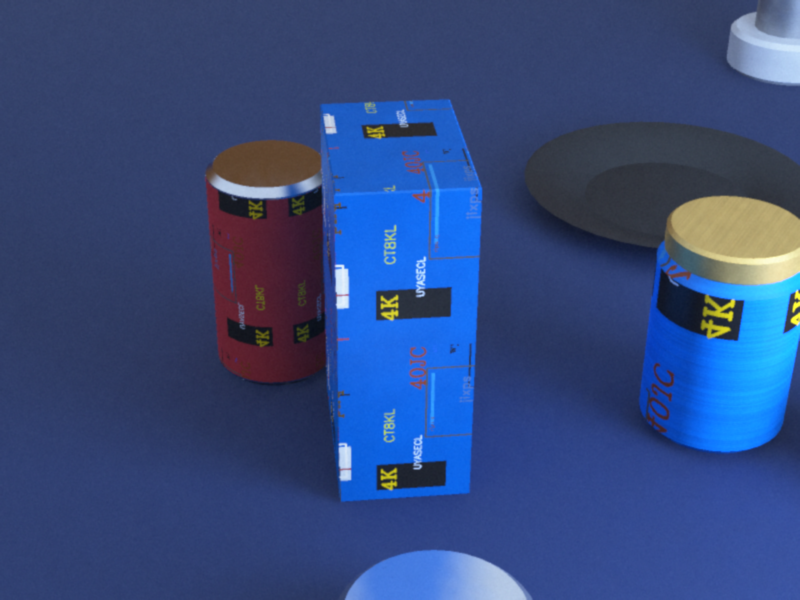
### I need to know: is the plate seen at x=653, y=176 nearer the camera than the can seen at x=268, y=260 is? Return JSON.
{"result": false}

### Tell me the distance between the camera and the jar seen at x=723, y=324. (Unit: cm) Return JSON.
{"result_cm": 66}

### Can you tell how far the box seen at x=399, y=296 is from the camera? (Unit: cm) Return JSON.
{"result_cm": 61}

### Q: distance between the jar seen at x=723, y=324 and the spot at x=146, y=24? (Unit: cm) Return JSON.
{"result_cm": 75}

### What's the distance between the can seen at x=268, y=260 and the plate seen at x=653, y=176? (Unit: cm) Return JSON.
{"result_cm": 37}

